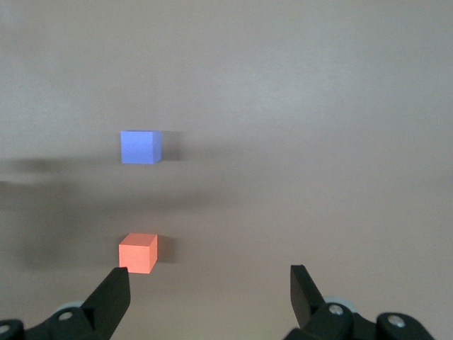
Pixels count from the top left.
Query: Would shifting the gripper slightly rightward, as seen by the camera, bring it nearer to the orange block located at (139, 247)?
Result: no
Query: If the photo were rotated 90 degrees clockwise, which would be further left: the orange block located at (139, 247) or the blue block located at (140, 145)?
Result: the orange block
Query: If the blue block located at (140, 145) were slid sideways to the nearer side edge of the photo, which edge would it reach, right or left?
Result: left
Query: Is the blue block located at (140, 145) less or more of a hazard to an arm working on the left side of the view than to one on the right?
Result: more
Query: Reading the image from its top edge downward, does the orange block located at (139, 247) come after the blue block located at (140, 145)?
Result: yes
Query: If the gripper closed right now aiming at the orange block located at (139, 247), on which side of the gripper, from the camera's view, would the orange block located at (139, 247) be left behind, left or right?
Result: left
